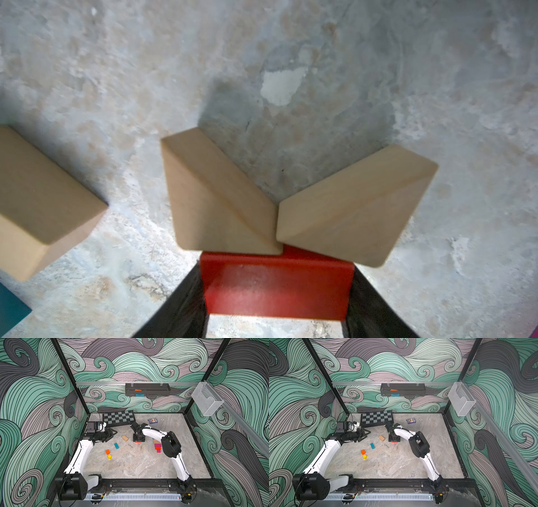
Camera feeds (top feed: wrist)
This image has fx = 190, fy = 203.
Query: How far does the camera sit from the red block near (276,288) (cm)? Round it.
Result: 8 centimetres
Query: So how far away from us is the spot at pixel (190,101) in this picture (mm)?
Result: 85 millimetres
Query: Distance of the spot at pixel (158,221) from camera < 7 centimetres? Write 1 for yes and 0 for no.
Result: 0
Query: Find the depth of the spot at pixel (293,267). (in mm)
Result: 72 millimetres
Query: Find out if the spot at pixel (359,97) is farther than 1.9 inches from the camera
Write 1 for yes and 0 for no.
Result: 1
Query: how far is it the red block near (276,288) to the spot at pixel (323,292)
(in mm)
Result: 19 millimetres
